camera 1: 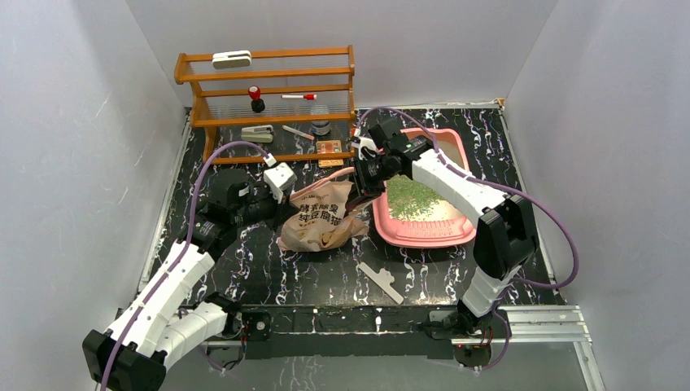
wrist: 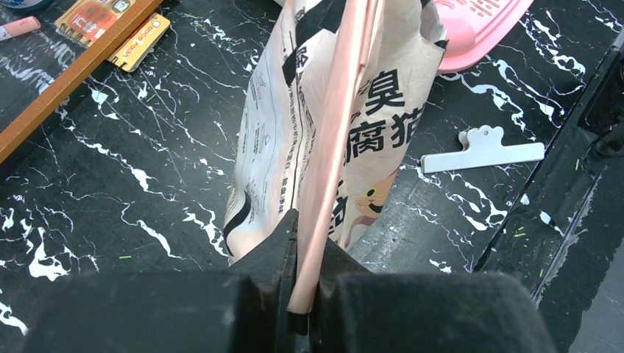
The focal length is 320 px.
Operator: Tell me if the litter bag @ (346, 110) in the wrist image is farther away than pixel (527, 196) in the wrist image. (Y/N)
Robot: N.
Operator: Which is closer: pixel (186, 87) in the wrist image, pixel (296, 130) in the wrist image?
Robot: pixel (296, 130) in the wrist image
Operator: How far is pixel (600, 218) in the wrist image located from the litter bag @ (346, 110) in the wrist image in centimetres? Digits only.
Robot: 43.5
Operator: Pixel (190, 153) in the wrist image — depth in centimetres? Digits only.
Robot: 35.1
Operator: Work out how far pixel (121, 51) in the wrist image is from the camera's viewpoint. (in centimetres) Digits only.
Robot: 36.0
